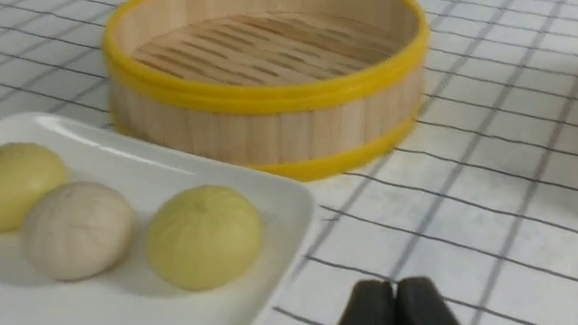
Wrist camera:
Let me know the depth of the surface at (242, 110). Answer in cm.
It's about 40.8 centimeters away.
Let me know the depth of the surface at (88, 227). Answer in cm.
It's about 35.4 centimeters away.
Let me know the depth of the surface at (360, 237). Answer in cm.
It's about 38.9 centimeters away.
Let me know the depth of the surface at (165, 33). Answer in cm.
It's about 56.1 centimeters away.
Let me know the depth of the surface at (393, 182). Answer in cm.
It's about 43.2 centimeters away.
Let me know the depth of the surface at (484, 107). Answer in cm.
It's about 50.9 centimeters away.
